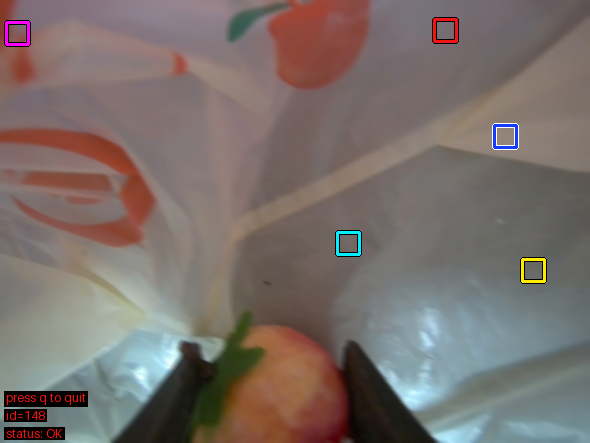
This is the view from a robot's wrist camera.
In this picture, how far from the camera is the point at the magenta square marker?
Approx. 4.5 inches
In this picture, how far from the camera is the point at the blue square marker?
Approx. 4.2 inches
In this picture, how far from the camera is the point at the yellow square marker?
Approx. 4.4 inches
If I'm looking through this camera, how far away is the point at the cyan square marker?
Approx. 4.5 inches
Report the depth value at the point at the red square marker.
Approx. 4.1 inches
